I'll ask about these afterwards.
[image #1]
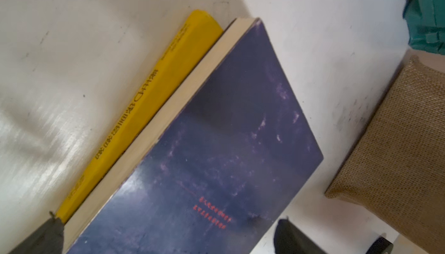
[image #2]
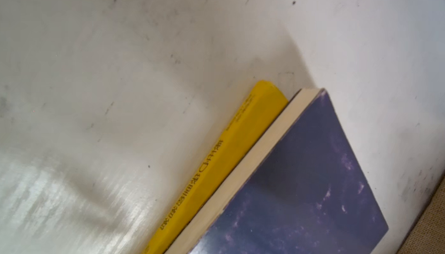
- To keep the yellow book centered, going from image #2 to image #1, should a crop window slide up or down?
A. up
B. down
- A.
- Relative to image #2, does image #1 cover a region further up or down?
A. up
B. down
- B.
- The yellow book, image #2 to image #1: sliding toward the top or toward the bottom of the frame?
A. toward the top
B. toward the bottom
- A.
